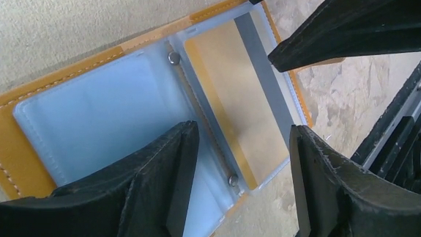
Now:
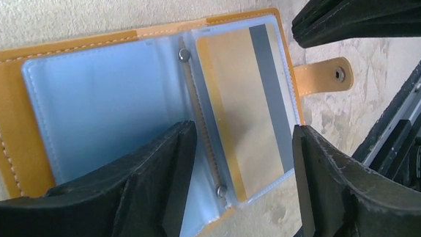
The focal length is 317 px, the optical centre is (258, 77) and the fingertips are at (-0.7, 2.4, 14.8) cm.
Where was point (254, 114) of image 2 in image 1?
[255, 110]
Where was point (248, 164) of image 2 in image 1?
[255, 156]
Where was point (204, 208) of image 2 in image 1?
[221, 196]
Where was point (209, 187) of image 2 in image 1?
[221, 178]
